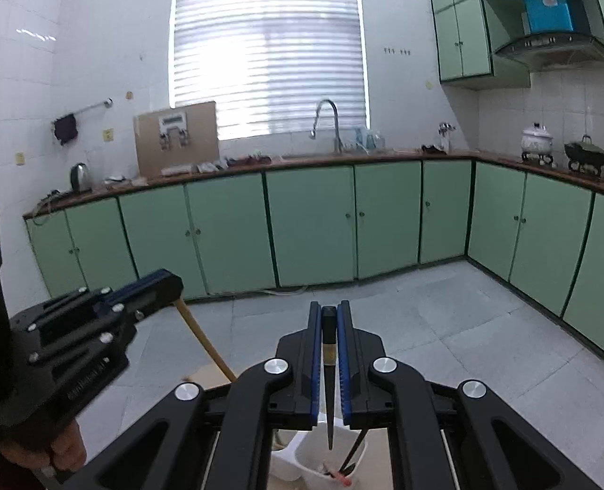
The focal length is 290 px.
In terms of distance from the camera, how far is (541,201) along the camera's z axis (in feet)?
3.657

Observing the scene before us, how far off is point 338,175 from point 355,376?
1509mm

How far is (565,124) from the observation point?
118.3 cm

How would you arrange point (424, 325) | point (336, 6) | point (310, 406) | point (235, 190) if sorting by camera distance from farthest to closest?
point (336, 6) → point (235, 190) → point (424, 325) → point (310, 406)

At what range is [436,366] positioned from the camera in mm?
1054

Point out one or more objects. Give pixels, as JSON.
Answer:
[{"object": "black chopstick", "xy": [329, 386]}]

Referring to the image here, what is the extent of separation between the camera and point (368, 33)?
1724 mm

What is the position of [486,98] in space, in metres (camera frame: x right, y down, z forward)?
(1.586, -1.283, 1.904)

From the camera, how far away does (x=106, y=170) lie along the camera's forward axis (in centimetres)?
176.9

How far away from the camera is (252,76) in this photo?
1.756 m

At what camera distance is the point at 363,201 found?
1.591 meters

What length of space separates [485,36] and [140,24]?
2.458 m

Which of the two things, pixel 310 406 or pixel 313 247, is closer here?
pixel 310 406

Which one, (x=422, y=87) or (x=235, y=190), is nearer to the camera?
(x=235, y=190)

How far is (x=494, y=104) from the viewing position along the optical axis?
72.01 inches

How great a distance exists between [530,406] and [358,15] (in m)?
2.615

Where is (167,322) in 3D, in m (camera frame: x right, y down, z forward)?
(-0.793, 0.454, 1.518)

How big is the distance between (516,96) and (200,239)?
247.9 cm
